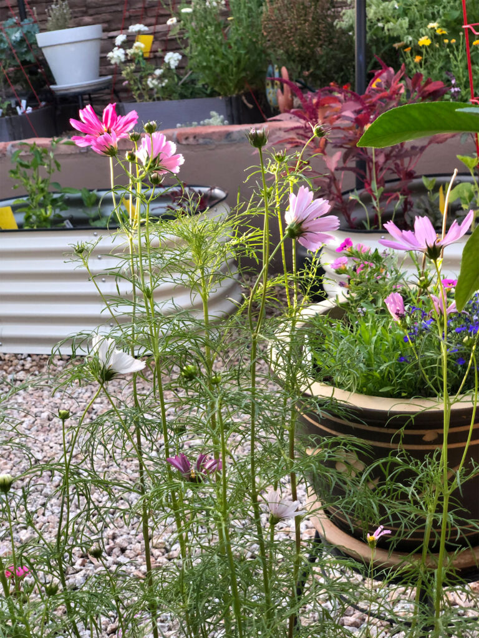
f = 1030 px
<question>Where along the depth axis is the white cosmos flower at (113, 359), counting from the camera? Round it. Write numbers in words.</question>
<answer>One hundred thirteen centimetres.</answer>
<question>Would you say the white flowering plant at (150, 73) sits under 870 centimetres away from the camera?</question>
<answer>Yes.</answer>
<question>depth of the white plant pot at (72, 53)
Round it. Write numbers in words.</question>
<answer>Three hundred seventy-four centimetres.</answer>
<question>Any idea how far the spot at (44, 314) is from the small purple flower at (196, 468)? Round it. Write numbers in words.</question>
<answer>One hundred forty-one centimetres.</answer>
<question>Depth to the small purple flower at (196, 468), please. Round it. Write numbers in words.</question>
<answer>One hundred fifteen centimetres.</answer>
